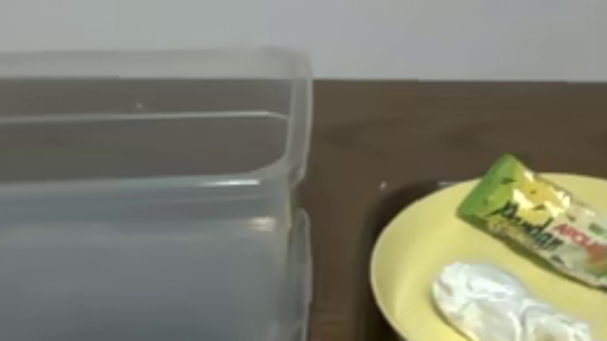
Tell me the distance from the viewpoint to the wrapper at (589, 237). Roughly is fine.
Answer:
About 15 inches.
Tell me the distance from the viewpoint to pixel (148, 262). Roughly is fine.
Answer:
About 16 inches.
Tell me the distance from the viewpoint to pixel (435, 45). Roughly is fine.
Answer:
About 23 inches.
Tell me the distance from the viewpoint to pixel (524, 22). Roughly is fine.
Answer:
About 23 inches.
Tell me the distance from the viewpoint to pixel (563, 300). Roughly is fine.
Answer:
About 14 inches.
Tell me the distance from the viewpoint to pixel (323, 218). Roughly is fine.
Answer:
About 17 inches.
